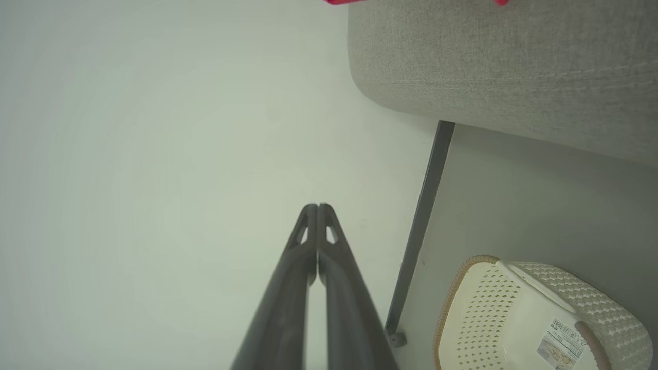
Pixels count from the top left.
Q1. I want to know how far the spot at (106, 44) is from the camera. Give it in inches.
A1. Approximately 16 in

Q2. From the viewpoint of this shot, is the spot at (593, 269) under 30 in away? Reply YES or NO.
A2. YES

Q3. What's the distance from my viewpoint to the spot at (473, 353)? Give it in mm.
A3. Approximately 512 mm

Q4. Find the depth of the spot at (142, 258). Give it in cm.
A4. Approximately 60 cm

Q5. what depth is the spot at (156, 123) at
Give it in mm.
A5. Approximately 491 mm

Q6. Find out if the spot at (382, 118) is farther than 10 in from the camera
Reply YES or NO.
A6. YES

